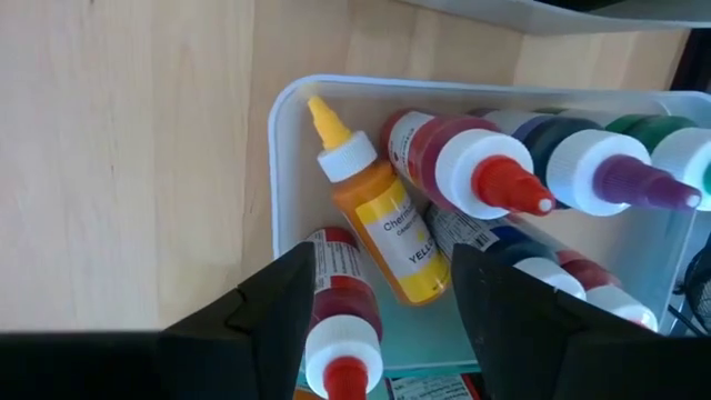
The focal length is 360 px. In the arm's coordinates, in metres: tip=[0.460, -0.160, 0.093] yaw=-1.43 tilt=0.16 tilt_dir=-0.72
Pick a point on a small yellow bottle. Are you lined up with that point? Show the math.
Small yellow bottle: pixel (373, 201)
Spot straight below the gripper: (359, 200)
Error right in the picture ~ 0.007 m
Error up in the picture ~ -0.001 m
Picture right, in the arm's axes = (cos(yaw), sin(yaw)) = (cos(-1.43), sin(-1.43)) = (0.140, -0.990)
Picture up, in the arm's axes = (-sin(yaw), cos(yaw)) = (0.990, 0.140)
Move = error right * picture right + error up * picture up = 0.007 * (0.140, -0.990) + (-0.001) * (0.990, 0.140) = (0.000, -0.007) m
Target = tip + move = (0.460, -0.160) + (0.000, -0.007) = (0.460, -0.167) m
Distance to move = sqrt(0.000**2 + (-0.007)**2) = 0.007 m
Lined up (within 0.02 m)? 0.007 < 0.02, so yes
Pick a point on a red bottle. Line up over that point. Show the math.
Red bottle: pixel (344, 361)
Spot straight below the gripper: (359, 200)
Error right in the picture ~ -0.013 m
Error up in the picture ~ -0.040 m
Picture right, in the arm's axes = (cos(yaw), sin(yaw)) = (cos(-1.43), sin(-1.43)) = (0.140, -0.990)
Picture up, in the arm's axes = (-sin(yaw), cos(yaw)) = (0.990, 0.140)
Move = error right * picture right + error up * picture up = -0.013 * (0.140, -0.990) + (-0.040) * (0.990, 0.140) = (-0.041, 0.007) m
Target = tip + move = (0.460, -0.160) + (-0.041, 0.007) = (0.419, -0.153) m
Distance to move = sqrt((-0.041)**2 + 0.007**2) = 0.042 m
Lined up before moving (within 0.02 m)? 0.042 >= 0.02, so no
